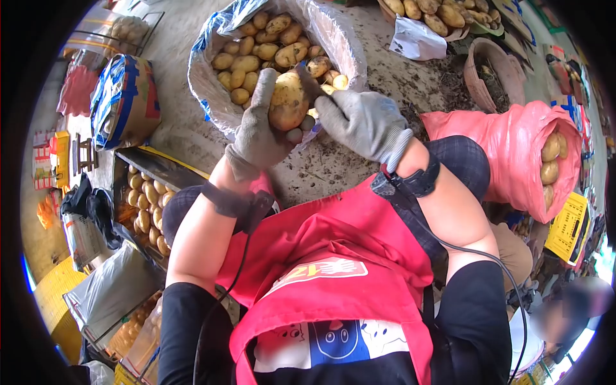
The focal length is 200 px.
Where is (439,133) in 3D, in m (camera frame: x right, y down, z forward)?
(0.411, -0.241, 0.563)

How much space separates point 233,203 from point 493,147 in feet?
2.053

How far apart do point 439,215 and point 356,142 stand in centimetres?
15.7

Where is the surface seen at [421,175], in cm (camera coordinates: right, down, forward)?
(12.5, -3.4, 22.2)

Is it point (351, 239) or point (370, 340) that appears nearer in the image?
point (370, 340)

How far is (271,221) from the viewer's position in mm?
420

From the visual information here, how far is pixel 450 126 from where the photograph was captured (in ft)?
1.747

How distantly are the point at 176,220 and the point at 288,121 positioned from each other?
246 mm

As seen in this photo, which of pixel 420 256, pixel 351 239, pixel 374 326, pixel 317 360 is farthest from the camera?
pixel 351 239

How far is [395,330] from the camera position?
17.2cm

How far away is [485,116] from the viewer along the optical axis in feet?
1.436

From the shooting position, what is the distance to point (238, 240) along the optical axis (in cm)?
34.5

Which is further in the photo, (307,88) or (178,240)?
(178,240)

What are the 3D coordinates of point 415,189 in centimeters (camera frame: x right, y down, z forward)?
(12.2, -1.8, 23.5)

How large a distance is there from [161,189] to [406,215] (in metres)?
0.789

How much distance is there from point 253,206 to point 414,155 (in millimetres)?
231

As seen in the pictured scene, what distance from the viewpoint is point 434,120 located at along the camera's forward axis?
566 mm

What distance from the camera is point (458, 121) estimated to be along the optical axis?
0.515 m

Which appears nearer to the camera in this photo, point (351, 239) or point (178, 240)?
point (178, 240)

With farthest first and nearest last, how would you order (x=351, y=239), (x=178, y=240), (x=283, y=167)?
(x=283, y=167) > (x=351, y=239) > (x=178, y=240)

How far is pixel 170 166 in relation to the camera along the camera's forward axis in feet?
1.938

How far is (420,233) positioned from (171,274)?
437mm

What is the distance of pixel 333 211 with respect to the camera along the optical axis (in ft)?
1.647
